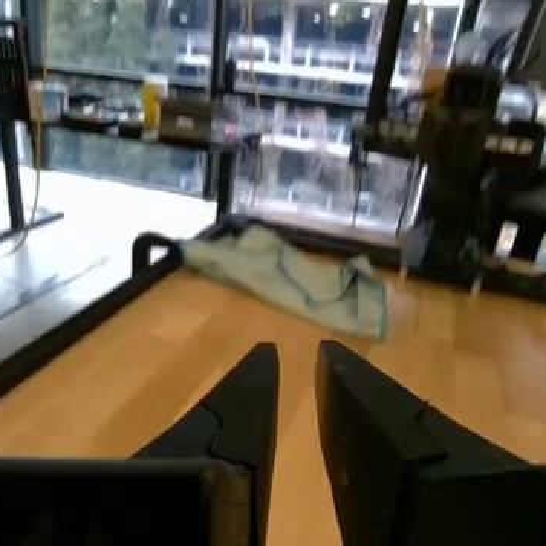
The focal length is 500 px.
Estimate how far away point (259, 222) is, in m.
0.865
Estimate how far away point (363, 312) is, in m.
0.617
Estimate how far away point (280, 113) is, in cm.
273.3
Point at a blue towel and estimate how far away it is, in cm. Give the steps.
Pixel: (292, 277)
Endpoints: (181, 244), (388, 304)
Size in pixels = sqrt((388 - 181)^2 + (304 - 244)^2) = 216 px
Actual size ≈ 29.4 cm
Distance from the camera = focal length * actual size / size in pixels = 500 * 29.4 / 216 = 68.1 cm
